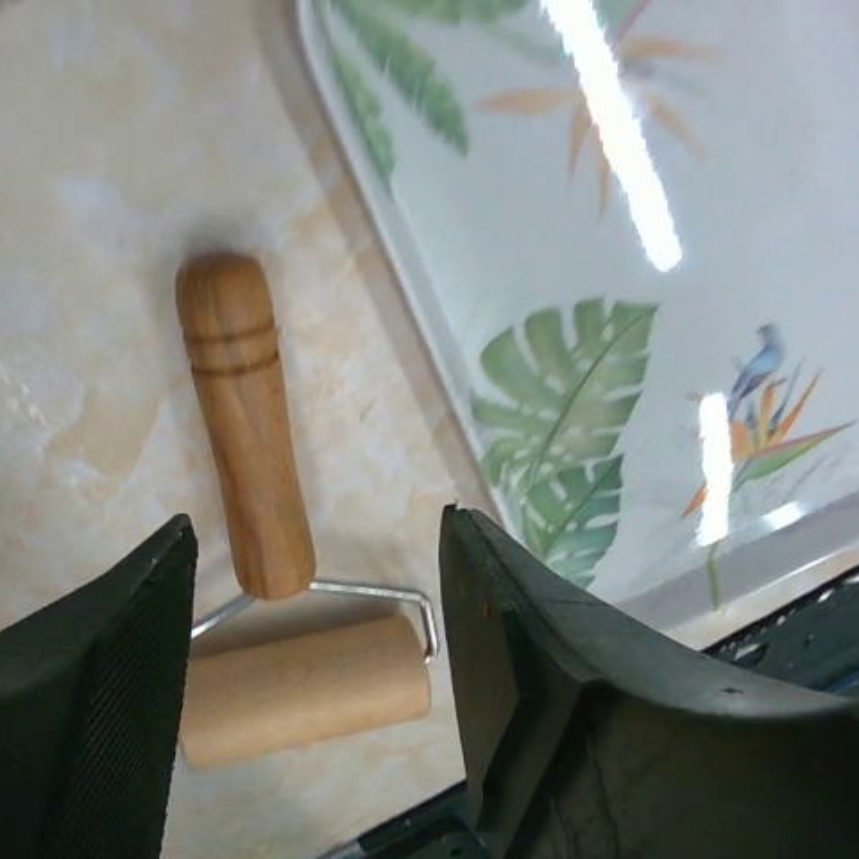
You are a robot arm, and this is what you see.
Q1. Would lifting the grooved handle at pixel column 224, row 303 straight up in the picture leave it on the right side of the image?
A1. no

Q2. If this photo were flipped upside down, would the grooved handle appear below the wooden roller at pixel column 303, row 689?
A2. yes

Q3. To approach the grooved handle, should a gripper at the image's centre head right or left in the picture?
A3. left

